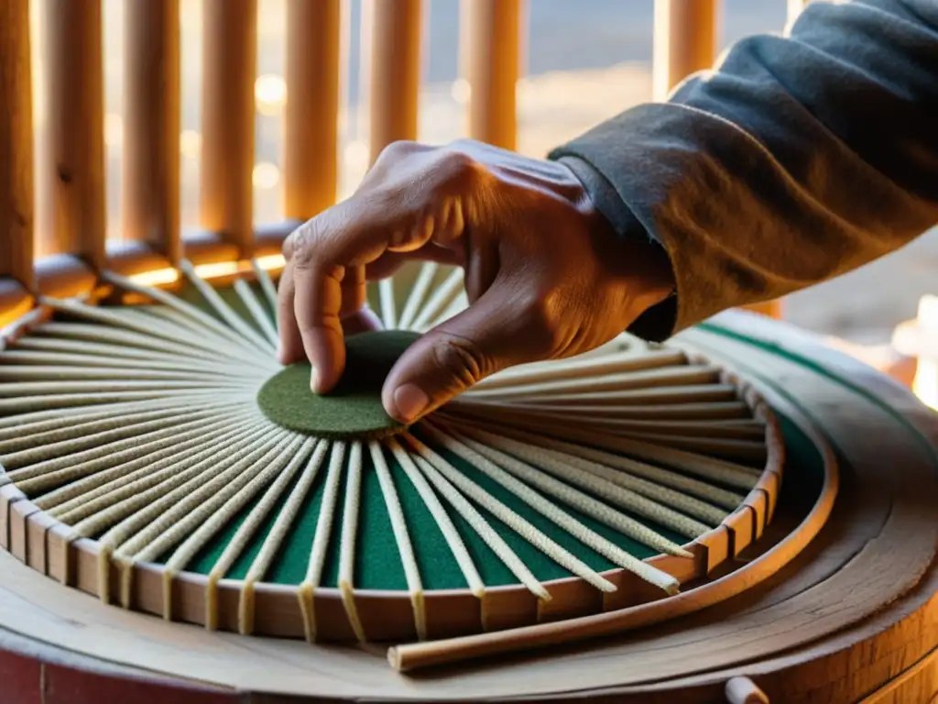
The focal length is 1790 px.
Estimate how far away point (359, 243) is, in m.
0.72
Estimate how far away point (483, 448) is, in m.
0.73
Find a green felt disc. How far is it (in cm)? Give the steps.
Pixel: (347, 394)
Endpoints: (274, 421), (419, 336)
Size in the image = √((419 − 274)² + (421 − 336)²) = 168 px
True size ≈ 7.0 cm
Distance from the camera = focal length × true size ÷ size in the image = 1790 × 7.0 ÷ 168 = 74.6 cm
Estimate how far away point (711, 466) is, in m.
0.73
